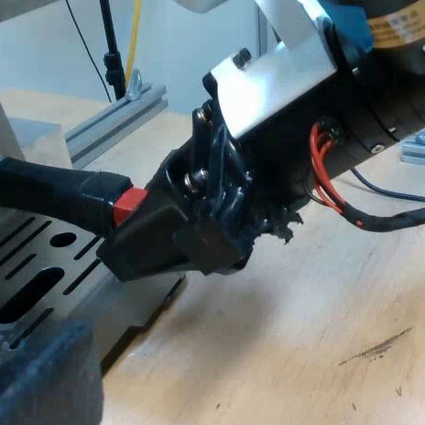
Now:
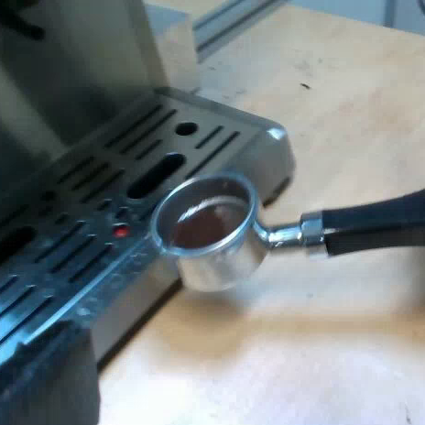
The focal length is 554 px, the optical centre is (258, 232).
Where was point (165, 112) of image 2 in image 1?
[38, 224]
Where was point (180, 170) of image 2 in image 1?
[58, 286]
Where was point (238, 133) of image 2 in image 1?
hidden
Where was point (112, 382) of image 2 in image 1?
out of view
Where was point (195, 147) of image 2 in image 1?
[74, 258]
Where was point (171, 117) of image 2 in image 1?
[46, 229]
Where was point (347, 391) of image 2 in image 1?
out of view
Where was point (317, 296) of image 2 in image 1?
[225, 404]
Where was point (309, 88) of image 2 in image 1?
hidden
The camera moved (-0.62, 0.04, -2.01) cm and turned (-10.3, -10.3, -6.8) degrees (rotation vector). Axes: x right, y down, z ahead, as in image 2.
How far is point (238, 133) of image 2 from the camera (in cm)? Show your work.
Match in image 1: hidden, so can't triangulate
Depth by eye: about 43.2 cm
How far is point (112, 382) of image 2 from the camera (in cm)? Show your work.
Match in image 1: out of view, so can't triangulate
Depth by eye: about 34.7 cm
